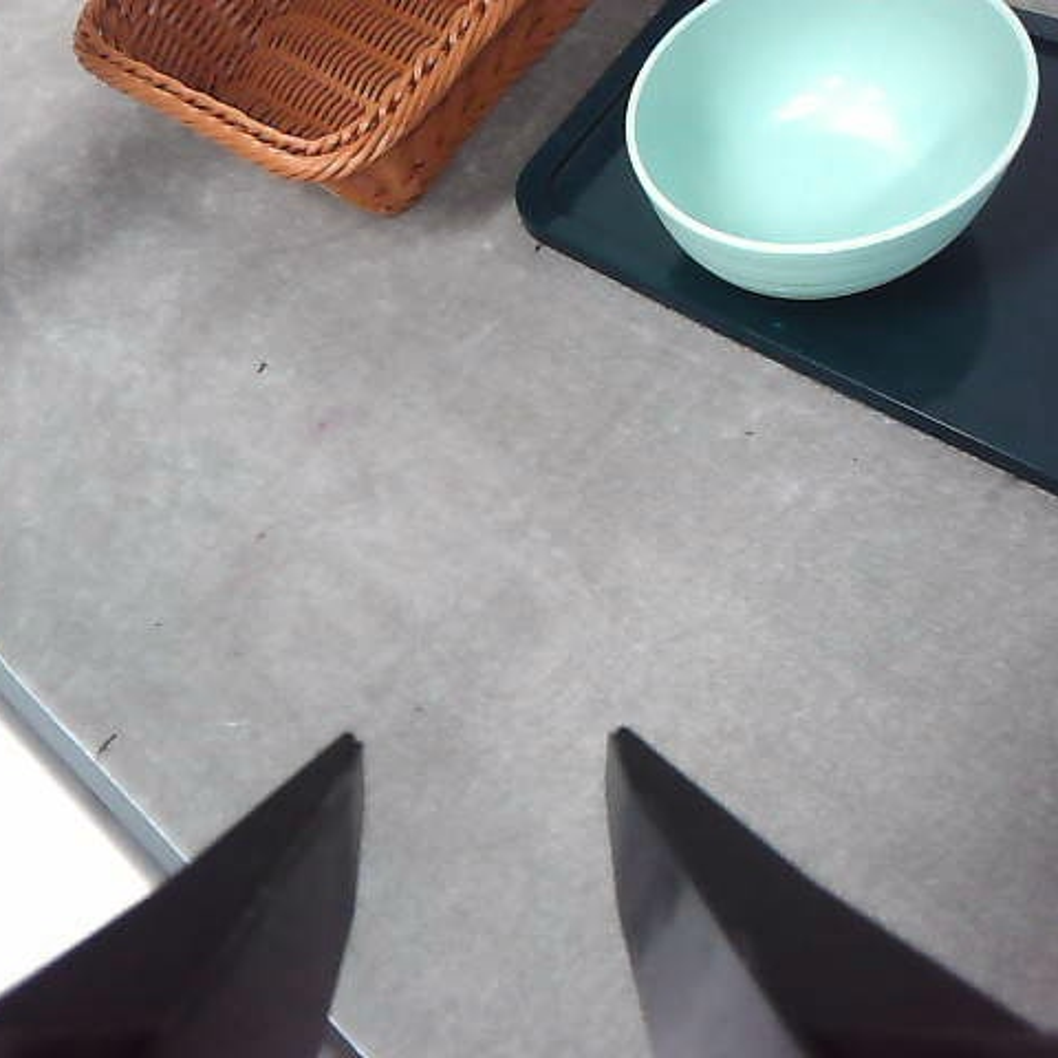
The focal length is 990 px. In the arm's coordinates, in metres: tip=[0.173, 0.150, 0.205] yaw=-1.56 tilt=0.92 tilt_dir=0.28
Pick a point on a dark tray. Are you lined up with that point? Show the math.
Dark tray: pixel (1019, 347)
Spot straight below the gripper: (694, 936)
Gap right in the image: about 0.119 m
Gap up in the image: about 0.169 m
Image right, in the arm's axes = (cos(yaw), sin(yaw)) = (cos(-1.56), sin(-1.56)) = (0.011, -1.000)
Image up, in the arm's axes = (-sin(yaw), cos(yaw)) = (1.000, 0.011)
Move = gap right * image right + gap up * image up = 0.119 * (0.011, -1.000) + 0.169 * (1.000, 0.011) = (0.170, -0.117) m
Target = tip + move = (0.173, 0.150) + (0.170, -0.117) = (0.343, 0.033) m
Distance to move = sqrt(0.170^2 + (-0.117)^2) = 0.206 m
Lined up (within 0.02 m)? 0.206 >= 0.02, so no
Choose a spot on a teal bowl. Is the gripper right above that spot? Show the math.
Teal bowl: pixel (818, 142)
Spot straight below the gripper: (694, 936)
Gap right in the image: about 0.072 m
Gap up in the image: about 0.264 m
Image right, in the arm's axes = (cos(yaw), sin(yaw)) = (cos(-1.56), sin(-1.56)) = (0.011, -1.000)
Image up, in the arm's axes = (-sin(yaw), cos(yaw)) = (1.000, 0.011)
Move = gap right * image right + gap up * image up = 0.072 * (0.011, -1.000) + 0.264 * (1.000, 0.011) = (0.265, -0.069) m
Target = tip + move = (0.173, 0.150) + (0.265, -0.069) = (0.438, 0.081) m
Distance to move = sqrt(0.265^2 + (-0.069)^2) = 0.274 m
Lined up (within 0.02 m)? 0.274 >= 0.02, so no
